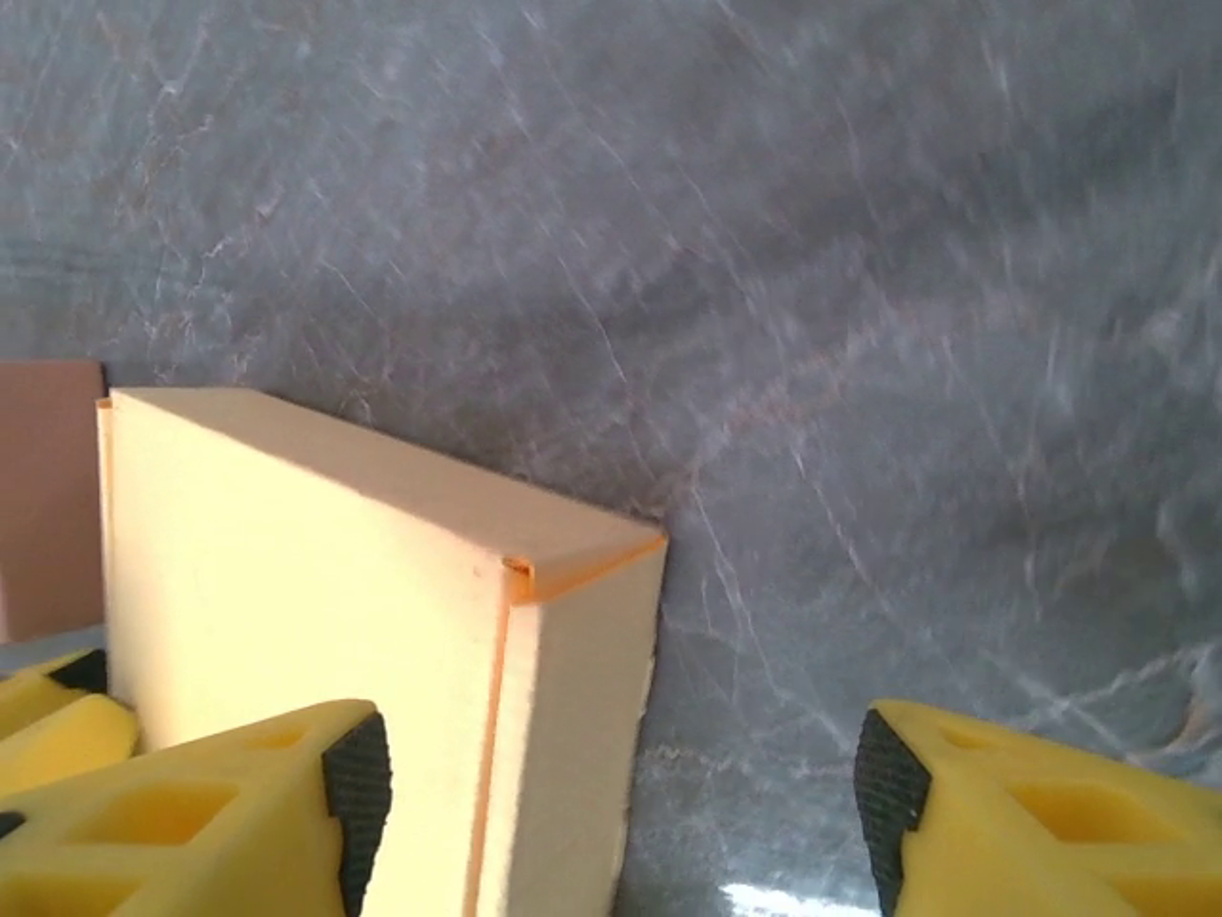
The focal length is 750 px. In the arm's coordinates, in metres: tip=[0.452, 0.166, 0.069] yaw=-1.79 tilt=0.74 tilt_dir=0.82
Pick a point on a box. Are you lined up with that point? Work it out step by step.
Box: at (308, 574)
Spot straight below the gripper: (792, 627)
Error right in the image ≈ -0.080 m
Error up in the image ≈ 0.006 m
Image right, in the arm's axes = (cos(yaw), sin(yaw)) = (cos(-1.79), sin(-1.79)) = (-0.217, -0.976)
Image up, in the arm's axes = (-sin(yaw), cos(yaw)) = (0.976, -0.217)
Move = error right × image right + error up × image up = -0.080 × (-0.217, -0.976) + 0.006 × (0.976, -0.217) = (0.023, 0.077) m
New position = tip + move = (0.452, 0.166) + (0.023, 0.077) = (0.475, 0.243) m
Distance to move = √(0.023² + 0.077²) = 0.080 m
Lined up (within 0.02 m)? 0.080 ≥ 0.02, so no
